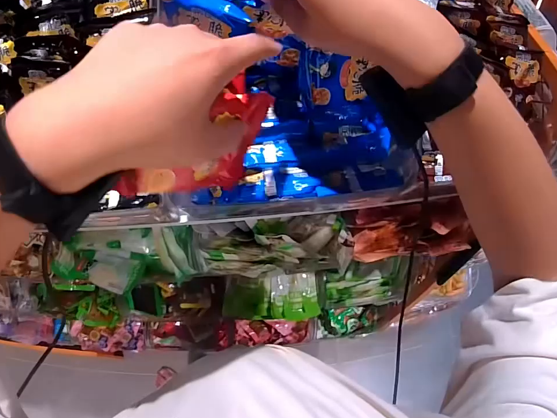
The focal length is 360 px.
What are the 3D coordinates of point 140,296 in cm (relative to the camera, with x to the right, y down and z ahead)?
(-33.6, 22.6, 82.7)

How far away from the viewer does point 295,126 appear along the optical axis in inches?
14.52

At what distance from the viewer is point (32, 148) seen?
133 millimetres

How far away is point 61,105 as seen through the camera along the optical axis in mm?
140

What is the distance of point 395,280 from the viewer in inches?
35.47

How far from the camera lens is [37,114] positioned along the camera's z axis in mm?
137

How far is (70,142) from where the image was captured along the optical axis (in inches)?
5.44

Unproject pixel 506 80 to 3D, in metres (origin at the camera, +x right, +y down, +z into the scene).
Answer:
(0.301, -0.144, 0.359)

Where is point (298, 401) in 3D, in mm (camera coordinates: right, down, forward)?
(31, 188, 314)

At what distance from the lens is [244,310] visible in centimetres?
82.5

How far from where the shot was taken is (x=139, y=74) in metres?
0.155

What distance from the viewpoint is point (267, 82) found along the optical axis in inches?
15.20
